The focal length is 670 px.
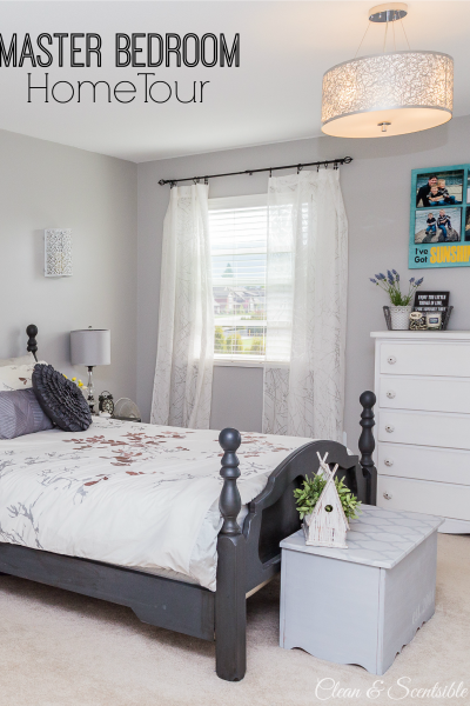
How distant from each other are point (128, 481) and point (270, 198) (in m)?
2.90

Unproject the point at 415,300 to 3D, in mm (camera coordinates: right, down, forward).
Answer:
(1172, -340, 4344)

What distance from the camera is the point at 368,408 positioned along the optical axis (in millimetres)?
3408

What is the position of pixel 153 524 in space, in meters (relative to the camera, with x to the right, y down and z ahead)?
(-0.29, 0.61, 2.37)

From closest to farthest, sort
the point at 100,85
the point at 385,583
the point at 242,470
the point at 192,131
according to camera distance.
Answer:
the point at 385,583
the point at 242,470
the point at 100,85
the point at 192,131

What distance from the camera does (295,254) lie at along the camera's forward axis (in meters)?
4.78

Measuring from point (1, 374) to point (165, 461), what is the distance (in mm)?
1381

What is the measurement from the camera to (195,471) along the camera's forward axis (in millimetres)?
2738

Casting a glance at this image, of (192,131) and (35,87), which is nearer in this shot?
(35,87)

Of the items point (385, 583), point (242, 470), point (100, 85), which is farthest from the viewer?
point (100, 85)

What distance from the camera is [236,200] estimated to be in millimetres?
5113

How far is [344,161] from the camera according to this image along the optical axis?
460cm

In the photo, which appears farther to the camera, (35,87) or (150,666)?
(35,87)

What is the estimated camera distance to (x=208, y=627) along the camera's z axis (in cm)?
228

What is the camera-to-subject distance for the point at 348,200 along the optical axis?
15.2 feet

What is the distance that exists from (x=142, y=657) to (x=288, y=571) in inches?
24.0

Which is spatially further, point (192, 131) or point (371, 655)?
point (192, 131)

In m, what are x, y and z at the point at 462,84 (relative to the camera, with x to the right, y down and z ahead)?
(1.23, -1.45, 3.62)

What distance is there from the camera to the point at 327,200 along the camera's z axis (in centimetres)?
466

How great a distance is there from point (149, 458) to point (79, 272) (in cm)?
244

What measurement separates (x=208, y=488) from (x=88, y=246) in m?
3.15

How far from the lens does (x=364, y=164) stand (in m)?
4.56

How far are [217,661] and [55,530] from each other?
784mm
